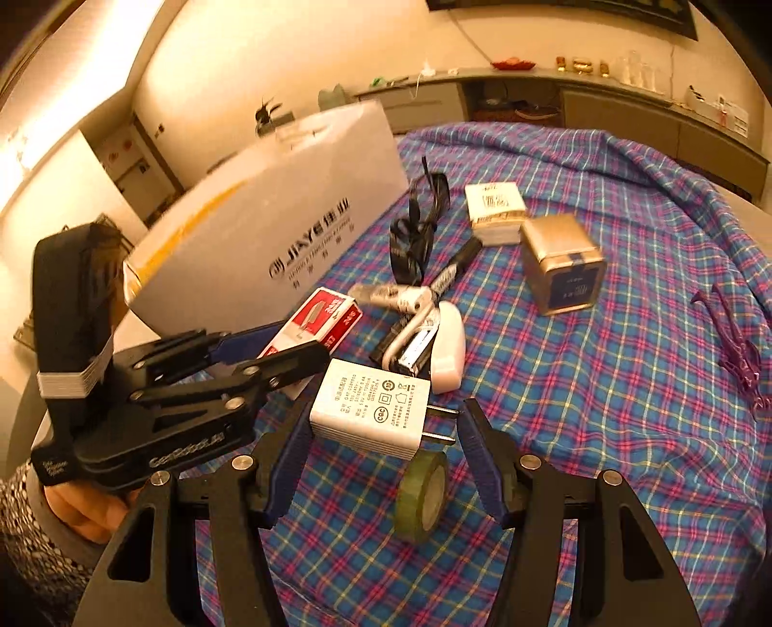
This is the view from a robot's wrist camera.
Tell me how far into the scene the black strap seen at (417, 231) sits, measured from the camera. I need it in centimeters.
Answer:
23.1 cm
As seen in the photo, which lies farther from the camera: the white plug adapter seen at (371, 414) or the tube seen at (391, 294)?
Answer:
the tube
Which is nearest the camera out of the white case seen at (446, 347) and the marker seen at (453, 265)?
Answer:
the white case
